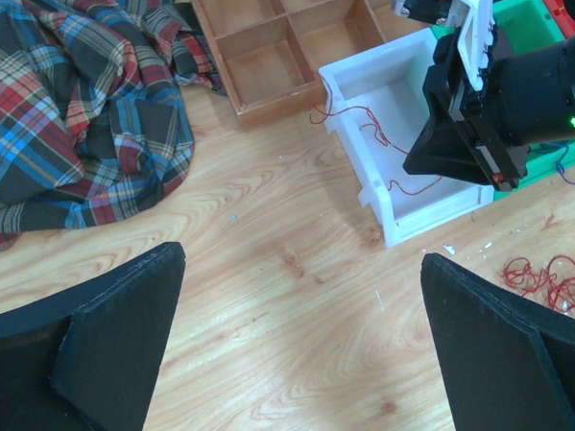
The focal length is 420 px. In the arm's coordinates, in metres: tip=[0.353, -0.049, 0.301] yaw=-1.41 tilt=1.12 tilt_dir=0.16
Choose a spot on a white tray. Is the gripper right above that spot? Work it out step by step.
White tray: at (375, 78)
Where the gripper would land: (302, 291)
Gap right in the picture ≈ 0.075 m
Gap up in the picture ≈ 0.224 m
Picture right, in the arm's axes = (cos(yaw), sin(yaw)) = (cos(-1.41), sin(-1.41)) = (0.160, -0.987)
Picture up, in the arm's axes = (-sin(yaw), cos(yaw)) = (0.987, 0.160)
Move = gap right × picture right + gap up × picture up = 0.075 × (0.160, -0.987) + 0.224 × (0.987, 0.160) = (0.233, -0.038) m
Goal = tip + move = (0.353, -0.049) + (0.233, -0.038) = (0.586, -0.087) m
Length of the move = √(0.233² + (-0.038)²) = 0.236 m
Lined up (within 0.02 m)? 0.236 ≥ 0.02, so no
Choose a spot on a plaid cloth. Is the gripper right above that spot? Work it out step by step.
Plaid cloth: at (42, 138)
Where the gripper would land: (302, 291)
Gap right in the picture ≈ -0.251 m
Gap up in the picture ≈ 0.134 m
Picture right, in the arm's axes = (cos(yaw), sin(yaw)) = (cos(-1.41), sin(-1.41)) = (0.160, -0.987)
Picture up, in the arm's axes = (-sin(yaw), cos(yaw)) = (0.987, 0.160)
Move = gap right × picture right + gap up × picture up = -0.251 × (0.160, -0.987) + 0.134 × (0.987, 0.160) = (0.092, 0.269) m
Goal = tip + move = (0.353, -0.049) + (0.092, 0.269) = (0.445, 0.220) m
Length of the move = √(0.092² + 0.269²) = 0.284 m
Lined up (within 0.02 m)? 0.284 ≥ 0.02, so no
